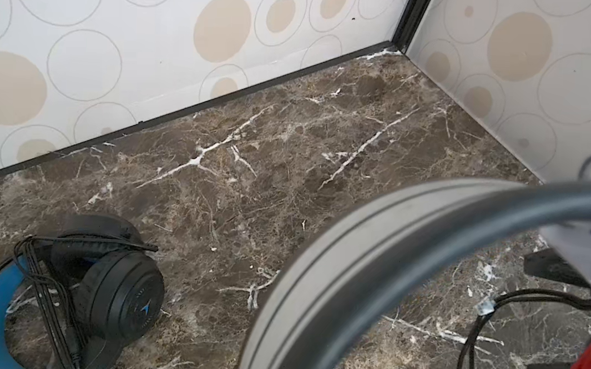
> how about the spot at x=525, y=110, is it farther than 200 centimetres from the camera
No
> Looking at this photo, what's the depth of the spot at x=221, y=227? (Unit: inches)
20.4 inches
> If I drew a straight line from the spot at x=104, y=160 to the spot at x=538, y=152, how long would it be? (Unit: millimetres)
752 millimetres
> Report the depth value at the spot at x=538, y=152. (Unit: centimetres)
75.6 centimetres
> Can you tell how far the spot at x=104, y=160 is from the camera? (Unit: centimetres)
54.4 centimetres
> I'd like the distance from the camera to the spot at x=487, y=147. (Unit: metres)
0.714 metres
